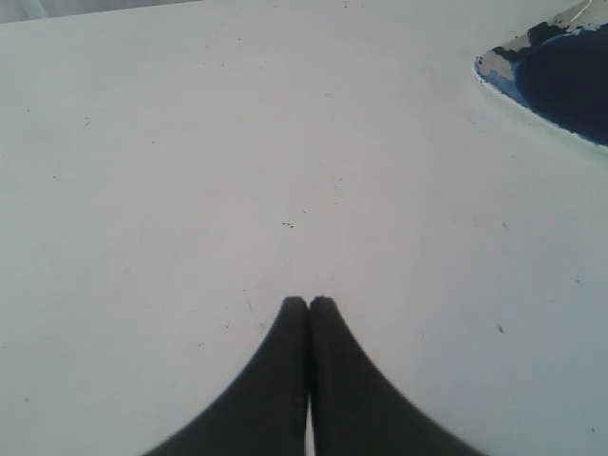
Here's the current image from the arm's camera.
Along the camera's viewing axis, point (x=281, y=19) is 61.5 cm out.
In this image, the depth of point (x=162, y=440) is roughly 23.1 cm.
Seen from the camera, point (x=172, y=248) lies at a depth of 32.5 cm.
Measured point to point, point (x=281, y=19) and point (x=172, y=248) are 40.4 cm apart.
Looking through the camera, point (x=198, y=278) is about 30.3 cm away.
